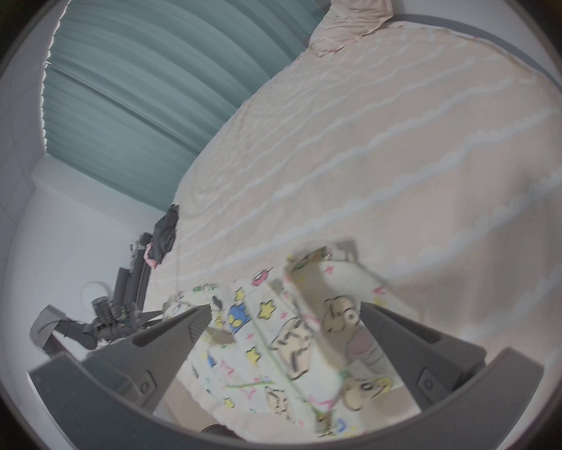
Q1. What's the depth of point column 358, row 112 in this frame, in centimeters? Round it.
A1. 21 cm or so.

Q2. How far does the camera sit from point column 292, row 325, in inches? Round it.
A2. Looks like 5 in.

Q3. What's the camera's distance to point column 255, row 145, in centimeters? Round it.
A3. Maybe 41 cm.

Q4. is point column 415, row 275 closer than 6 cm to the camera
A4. Nope

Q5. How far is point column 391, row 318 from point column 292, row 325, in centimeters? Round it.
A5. Roughly 9 cm in a straight line.

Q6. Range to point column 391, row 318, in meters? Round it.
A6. The camera is 0.06 m from point column 391, row 318.

